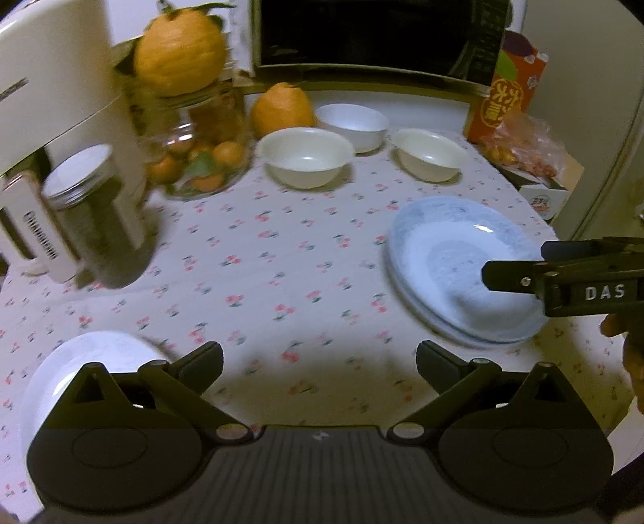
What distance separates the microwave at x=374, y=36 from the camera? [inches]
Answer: 13.4 inches
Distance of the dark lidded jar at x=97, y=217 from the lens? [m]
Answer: 0.187 meters
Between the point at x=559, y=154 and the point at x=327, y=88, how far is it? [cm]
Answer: 61.6 centimeters
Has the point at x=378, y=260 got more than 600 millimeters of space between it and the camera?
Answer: no
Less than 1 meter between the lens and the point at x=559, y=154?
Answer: yes
